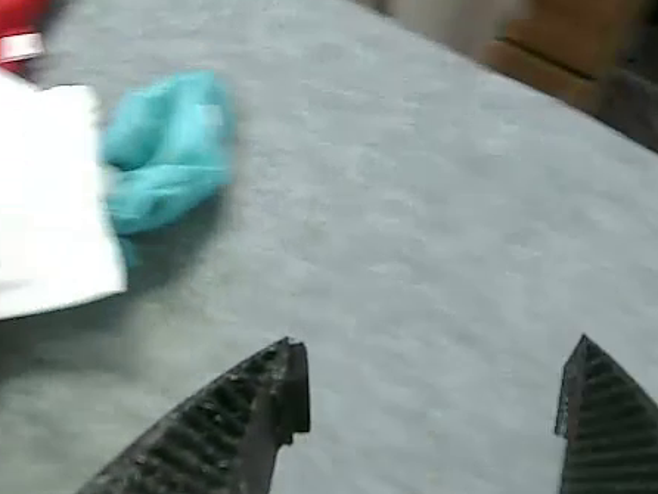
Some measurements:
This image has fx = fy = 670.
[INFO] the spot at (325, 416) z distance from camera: 291 mm
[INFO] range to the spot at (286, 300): 318 mm
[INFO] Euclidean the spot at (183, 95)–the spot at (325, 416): 171 mm
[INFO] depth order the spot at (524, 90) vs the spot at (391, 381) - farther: the spot at (524, 90)
